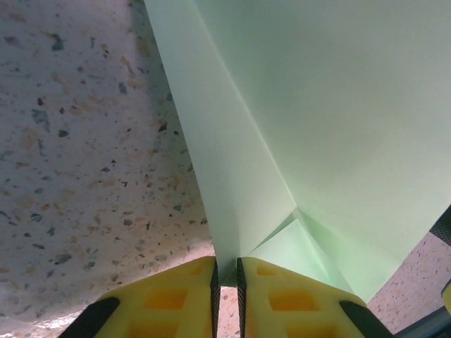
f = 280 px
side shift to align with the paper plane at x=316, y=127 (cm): 3.5 right
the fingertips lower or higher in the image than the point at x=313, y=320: higher
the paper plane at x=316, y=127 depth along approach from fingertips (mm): 39
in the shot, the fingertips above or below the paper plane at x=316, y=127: below
